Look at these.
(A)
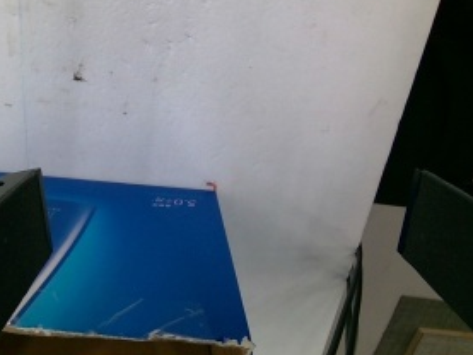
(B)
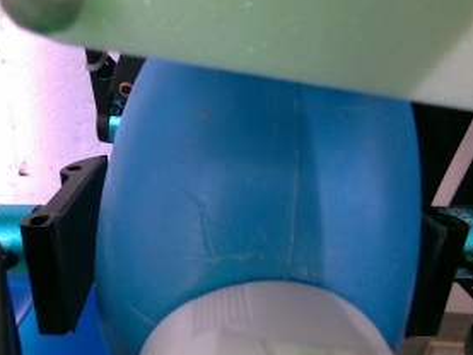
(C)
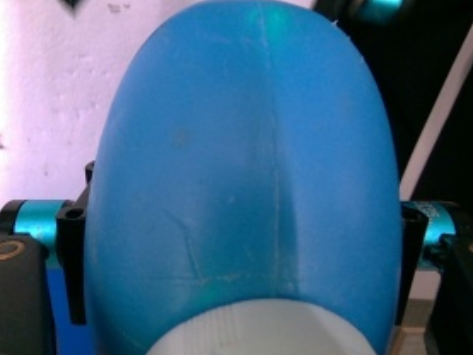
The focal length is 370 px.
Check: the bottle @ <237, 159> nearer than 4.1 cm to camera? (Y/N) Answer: N
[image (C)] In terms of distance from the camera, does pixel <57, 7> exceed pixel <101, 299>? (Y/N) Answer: Y
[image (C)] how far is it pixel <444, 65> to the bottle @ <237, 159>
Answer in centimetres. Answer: about 37.3 cm
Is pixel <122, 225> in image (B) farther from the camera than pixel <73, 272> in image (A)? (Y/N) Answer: N
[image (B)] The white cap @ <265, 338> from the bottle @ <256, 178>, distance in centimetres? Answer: about 2.5 cm
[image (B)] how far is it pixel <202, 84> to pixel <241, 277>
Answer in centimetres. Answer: about 3.4 cm
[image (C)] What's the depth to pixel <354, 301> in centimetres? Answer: about 6.8 cm
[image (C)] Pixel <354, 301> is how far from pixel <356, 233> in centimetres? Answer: about 1.2 cm
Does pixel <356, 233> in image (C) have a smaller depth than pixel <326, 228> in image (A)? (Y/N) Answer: Y
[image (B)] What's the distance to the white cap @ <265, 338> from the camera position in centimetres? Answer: about 5.2 cm
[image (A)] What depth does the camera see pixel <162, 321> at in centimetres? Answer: about 16.3 cm
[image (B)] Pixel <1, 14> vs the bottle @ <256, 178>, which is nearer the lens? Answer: the bottle @ <256, 178>
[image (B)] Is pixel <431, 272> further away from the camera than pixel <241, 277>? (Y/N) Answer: Y
